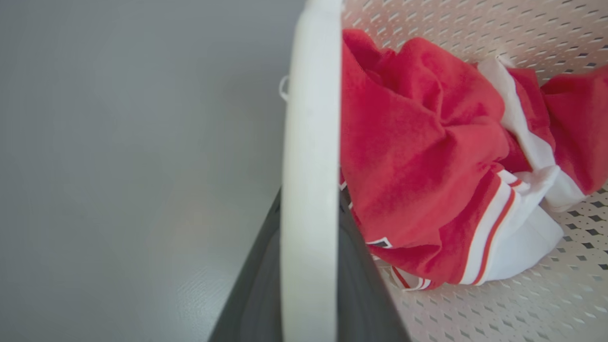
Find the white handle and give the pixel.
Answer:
(309, 167)

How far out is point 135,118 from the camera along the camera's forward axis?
173 mm

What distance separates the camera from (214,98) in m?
0.186

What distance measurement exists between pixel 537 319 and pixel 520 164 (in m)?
0.104

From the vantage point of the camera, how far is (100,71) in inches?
6.44

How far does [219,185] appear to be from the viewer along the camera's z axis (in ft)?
0.641

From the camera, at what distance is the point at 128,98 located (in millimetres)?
171

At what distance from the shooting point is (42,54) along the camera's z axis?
15.2cm

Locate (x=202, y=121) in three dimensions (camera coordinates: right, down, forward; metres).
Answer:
(-0.079, -0.038, 0.186)

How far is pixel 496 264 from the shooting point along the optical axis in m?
0.152

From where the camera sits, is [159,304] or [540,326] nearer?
[540,326]

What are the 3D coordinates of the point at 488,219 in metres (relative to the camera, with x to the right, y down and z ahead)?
(0.101, 0.027, 0.131)

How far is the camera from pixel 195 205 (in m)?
0.193

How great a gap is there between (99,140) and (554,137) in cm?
31.6

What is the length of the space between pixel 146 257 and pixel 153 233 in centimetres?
2.0

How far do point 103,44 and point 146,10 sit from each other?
39 millimetres
